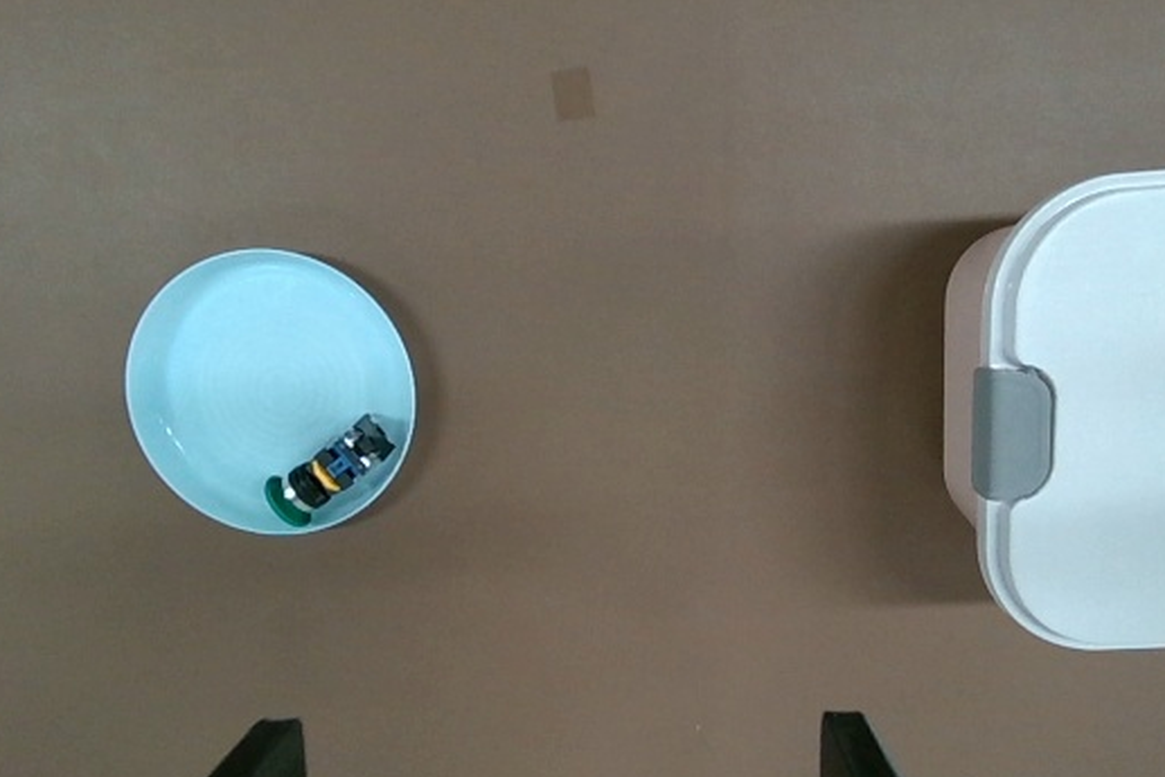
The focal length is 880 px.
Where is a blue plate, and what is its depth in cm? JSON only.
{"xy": [264, 352], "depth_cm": 56.7}
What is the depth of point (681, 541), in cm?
58.8
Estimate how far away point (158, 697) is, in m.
0.61
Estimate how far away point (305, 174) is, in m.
0.55
